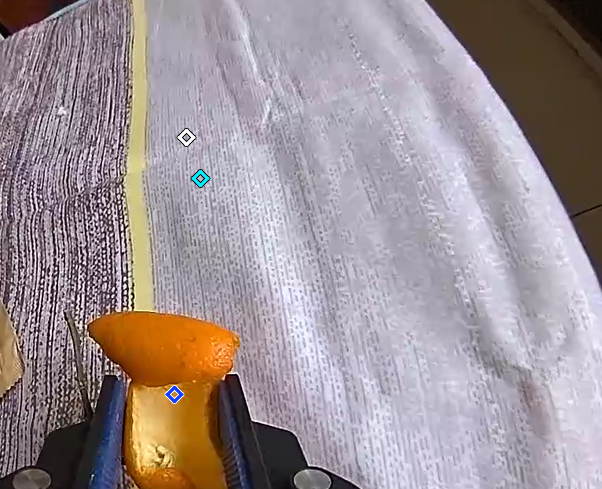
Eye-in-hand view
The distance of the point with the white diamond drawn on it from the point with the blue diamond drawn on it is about 163 millimeters.
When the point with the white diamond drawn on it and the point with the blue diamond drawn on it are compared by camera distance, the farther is the point with the white diamond drawn on it.
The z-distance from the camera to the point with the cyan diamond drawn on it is 222 millimeters.
